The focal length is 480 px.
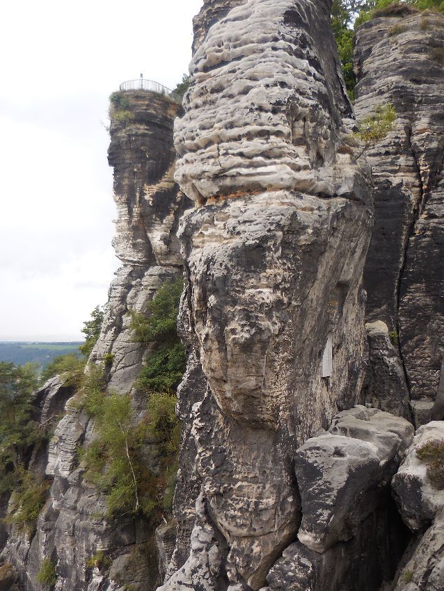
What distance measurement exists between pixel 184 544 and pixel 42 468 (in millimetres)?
14327

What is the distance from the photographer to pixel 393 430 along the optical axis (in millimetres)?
11009

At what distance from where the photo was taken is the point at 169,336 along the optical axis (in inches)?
890

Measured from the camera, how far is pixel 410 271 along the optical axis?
50.4ft

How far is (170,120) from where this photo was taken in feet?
85.9

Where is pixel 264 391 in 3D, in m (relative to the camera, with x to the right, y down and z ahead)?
(0.79, 1.79, 8.78)

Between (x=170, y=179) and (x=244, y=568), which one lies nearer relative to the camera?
(x=244, y=568)

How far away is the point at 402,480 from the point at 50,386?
20561 mm

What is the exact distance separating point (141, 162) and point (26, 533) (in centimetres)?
1919

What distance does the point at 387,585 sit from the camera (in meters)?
9.81

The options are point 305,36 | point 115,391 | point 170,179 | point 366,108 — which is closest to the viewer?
point 305,36

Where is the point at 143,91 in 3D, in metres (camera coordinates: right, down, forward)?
(-4.00, -10.22, 25.38)

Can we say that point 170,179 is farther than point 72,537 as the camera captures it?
Yes

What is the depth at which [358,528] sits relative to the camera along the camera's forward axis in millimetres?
9466

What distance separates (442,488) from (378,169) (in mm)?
10439

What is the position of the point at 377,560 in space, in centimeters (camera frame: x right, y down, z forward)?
(341, 581, 1002)

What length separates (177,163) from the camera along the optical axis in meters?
10.6

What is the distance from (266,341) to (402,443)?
4.80 metres

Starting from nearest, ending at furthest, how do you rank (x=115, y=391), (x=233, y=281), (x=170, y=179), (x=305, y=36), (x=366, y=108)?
(x=233, y=281) → (x=305, y=36) → (x=366, y=108) → (x=115, y=391) → (x=170, y=179)

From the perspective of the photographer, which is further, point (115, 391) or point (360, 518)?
point (115, 391)

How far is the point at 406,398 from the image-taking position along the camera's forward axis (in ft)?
46.0

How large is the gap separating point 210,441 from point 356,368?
469cm

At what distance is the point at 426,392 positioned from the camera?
14.5 m
